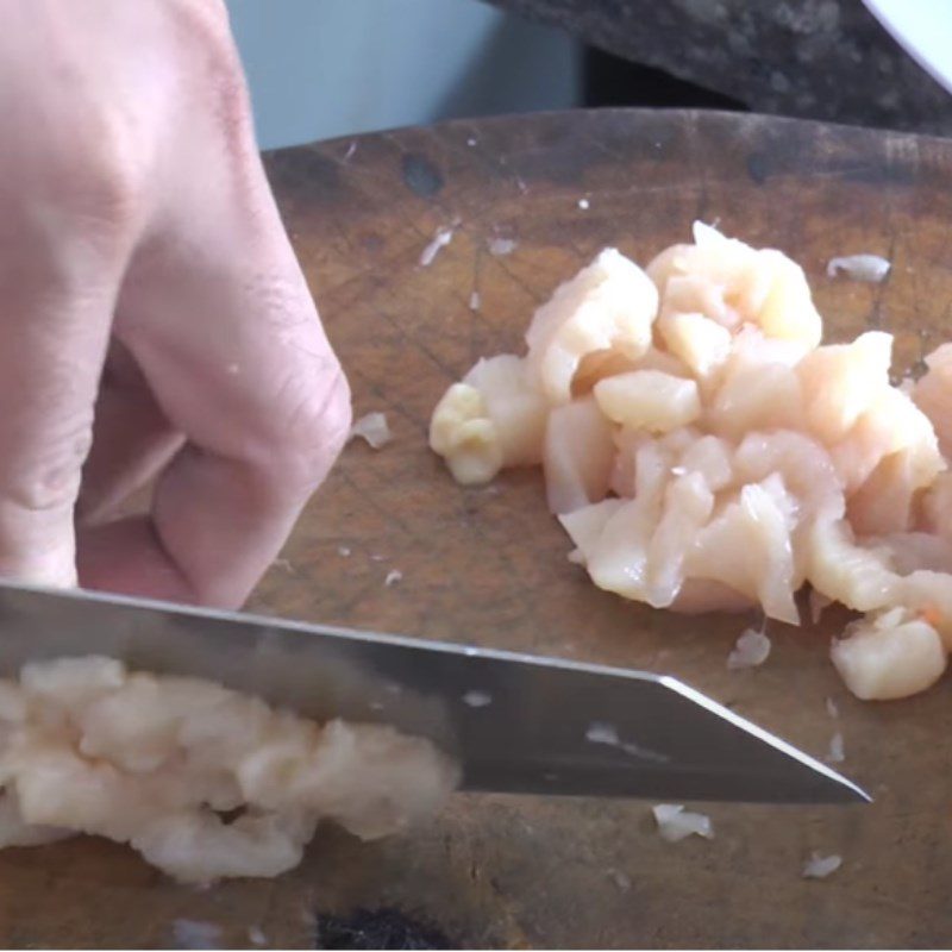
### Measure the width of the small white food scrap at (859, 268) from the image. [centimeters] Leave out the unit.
0.4

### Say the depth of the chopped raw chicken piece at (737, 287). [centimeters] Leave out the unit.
39.4

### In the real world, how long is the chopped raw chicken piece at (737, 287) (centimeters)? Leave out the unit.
2.8

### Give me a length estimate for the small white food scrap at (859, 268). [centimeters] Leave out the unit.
1.0

